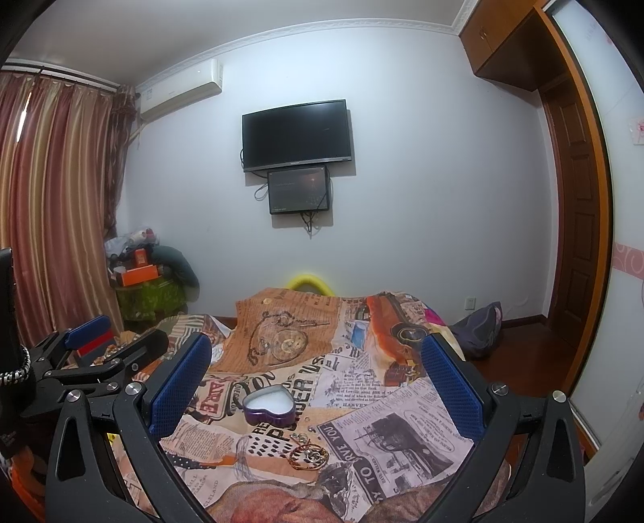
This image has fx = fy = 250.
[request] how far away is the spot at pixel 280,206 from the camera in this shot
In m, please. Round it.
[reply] Approximately 1.58 metres
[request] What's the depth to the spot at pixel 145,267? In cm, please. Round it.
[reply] Approximately 143 centimetres
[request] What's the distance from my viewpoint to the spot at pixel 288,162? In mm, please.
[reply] Approximately 1515 millimetres
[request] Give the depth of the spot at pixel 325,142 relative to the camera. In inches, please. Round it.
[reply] Approximately 57 inches
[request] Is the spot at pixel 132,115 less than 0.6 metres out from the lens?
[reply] No
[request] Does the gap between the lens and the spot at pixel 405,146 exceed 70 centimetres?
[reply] Yes
